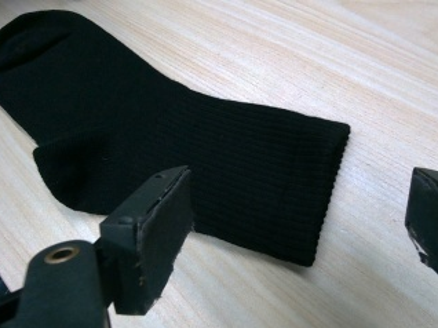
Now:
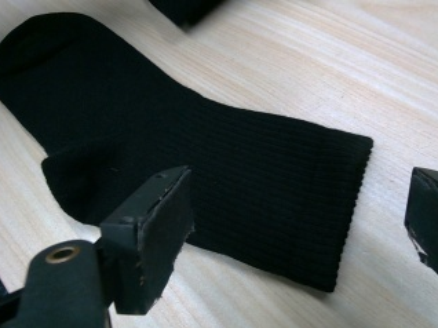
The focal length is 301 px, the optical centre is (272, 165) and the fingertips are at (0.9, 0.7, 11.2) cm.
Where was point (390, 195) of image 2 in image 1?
[366, 177]
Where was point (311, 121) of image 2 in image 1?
[293, 110]
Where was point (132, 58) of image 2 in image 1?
[122, 54]
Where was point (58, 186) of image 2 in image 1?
[49, 174]
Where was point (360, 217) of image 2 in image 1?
[338, 198]
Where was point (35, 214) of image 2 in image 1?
[26, 203]
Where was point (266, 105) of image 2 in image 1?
[250, 96]
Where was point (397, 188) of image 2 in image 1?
[372, 171]
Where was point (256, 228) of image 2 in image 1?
[240, 209]
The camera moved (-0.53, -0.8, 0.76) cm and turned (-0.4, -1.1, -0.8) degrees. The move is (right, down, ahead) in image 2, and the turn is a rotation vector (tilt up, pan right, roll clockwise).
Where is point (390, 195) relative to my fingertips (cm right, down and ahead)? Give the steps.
In image 1: (366, 177)
Lens distortion: small
Corrected for the turn = (366, 177) rotated by (0.4, 1.1, 0.8) degrees = (372, 176)
Disparity in y = 176 - 195 = -19 px
Pixels from centre = 176 - 165 = 11 px
Depth = (focal length * move down - pixels from centre * move ahead) / disparity = (301 * (-0.8) - 11 * 0.76) / (-19) = (-240.8 - 8.36) / (-19) = -249.16 / (-19) = 13.1 cm
Right of the camera = (x - centre x) * depth / focal length = (390 - 272) * 13.1 / 301 = 5.1 cm
Down from the camera = (y - centre y) * depth / focal length = (195 - 165) * 13.1 / 301 = 1.3 cm
From the fingertips = (right, down, depth) - fingertips = (5.1, 1.3, 13.1) - (0.9, 0.7, 11.2) = (4.2, 0.6, 1.9) cm
Between the fingers? no
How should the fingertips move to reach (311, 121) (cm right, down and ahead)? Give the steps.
In image 1: (293, 110)
Lens distortion: small
Corrected for the turn = (293, 110) rotated by (0.4, 1.1, 0.8) degrees = (300, 108)
Disparity in y = 108 - 121 = -13 px
Pixels from centre = 108 - 165 = -57 px
Depth = (focal length * move down - pixels from centre * move ahead) / disparity = (301 * (-0.8) - (-57) * 0.76) / (-13) = (-240.8 - (-43.32)) / (-13) = -197.48 / (-13) = 15.2 cm
Right of the camera = (x - centre x) * depth / focal length = (311 - 272) * 15.2 / 301 = 2.0 cm
Down from the camera = (y - centre y) * depth / focal length = (121 - 165) * 15.2 / 301 = -2.2 cm
From the fingertips = (right, down, depth) - fingertips = (2.0, -2.2, 15.2) - (0.9, 0.7, 11.2) = (1.1, -2.9, 4.0) cm
Between the fingers? no
